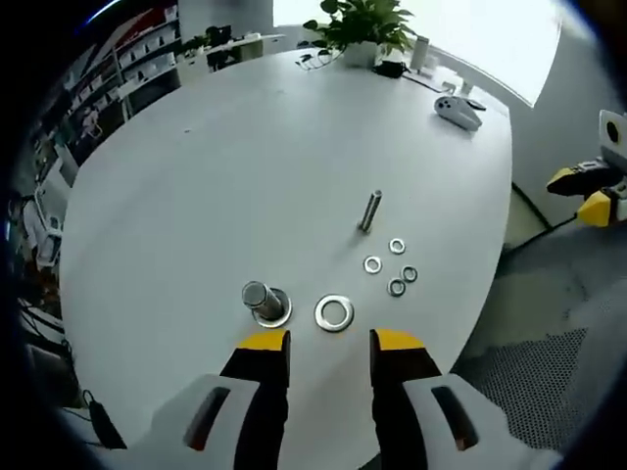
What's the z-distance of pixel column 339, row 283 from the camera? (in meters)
Roughly 0.201m
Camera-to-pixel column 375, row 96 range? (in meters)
Roughly 0.437m
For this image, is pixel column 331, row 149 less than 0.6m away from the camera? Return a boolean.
True
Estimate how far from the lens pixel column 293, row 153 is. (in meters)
Roughly 0.291m
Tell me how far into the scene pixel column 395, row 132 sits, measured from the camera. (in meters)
Roughly 0.343m
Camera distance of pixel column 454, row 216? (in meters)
Roughly 0.250m
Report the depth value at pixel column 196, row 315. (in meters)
Roughly 0.173m
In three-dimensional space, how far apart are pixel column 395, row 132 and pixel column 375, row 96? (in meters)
Roughly 0.194m
